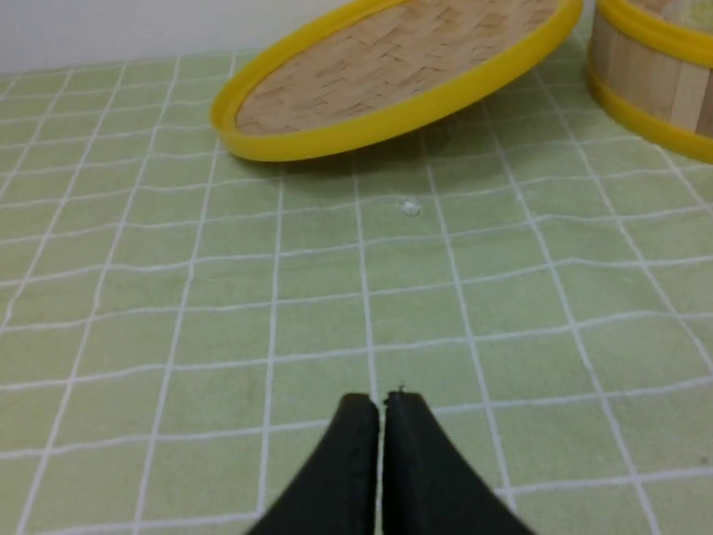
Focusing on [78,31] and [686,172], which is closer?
[686,172]

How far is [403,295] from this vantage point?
0.334m

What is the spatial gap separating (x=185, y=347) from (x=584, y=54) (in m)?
0.373

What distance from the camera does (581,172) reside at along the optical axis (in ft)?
1.303

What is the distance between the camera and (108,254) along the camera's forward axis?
38.0 centimetres

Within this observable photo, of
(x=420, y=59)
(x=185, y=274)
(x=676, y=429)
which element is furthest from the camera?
(x=420, y=59)

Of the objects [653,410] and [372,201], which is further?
[372,201]

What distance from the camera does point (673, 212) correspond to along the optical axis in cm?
36.3

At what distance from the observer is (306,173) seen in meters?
0.424

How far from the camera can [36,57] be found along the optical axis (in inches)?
22.85

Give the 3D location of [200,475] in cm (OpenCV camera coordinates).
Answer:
(-6.2, 8.3, 26.7)

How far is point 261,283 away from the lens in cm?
35.0

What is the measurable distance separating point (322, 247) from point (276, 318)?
5.6 centimetres

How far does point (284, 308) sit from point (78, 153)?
22.9 cm

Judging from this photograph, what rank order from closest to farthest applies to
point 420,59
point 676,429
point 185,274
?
point 676,429 < point 185,274 < point 420,59

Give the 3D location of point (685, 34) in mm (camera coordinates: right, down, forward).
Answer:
(181, -128, 368)

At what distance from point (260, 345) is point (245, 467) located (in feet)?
0.215

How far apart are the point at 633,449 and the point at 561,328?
0.216 feet

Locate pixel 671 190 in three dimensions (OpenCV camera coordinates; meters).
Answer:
(0.177, -0.043, 0.376)

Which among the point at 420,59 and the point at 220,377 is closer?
the point at 220,377

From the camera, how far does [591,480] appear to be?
0.822 ft

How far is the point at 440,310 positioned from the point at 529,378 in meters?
0.056

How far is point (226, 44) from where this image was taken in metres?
0.579
